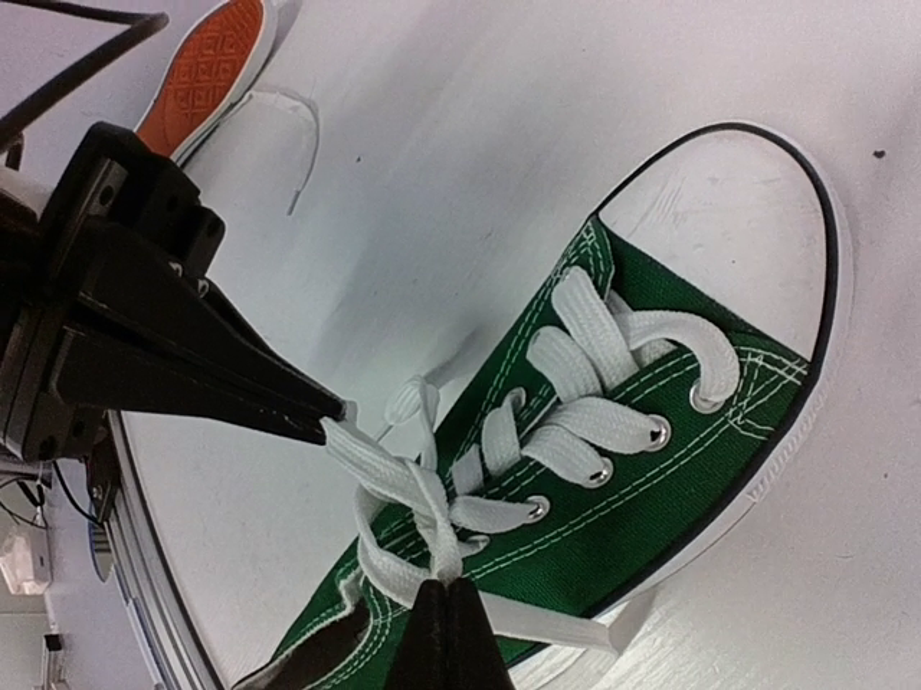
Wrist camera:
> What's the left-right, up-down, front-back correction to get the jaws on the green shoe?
Roughly 4.6 cm right, 2.9 cm up and 3.4 cm forward.
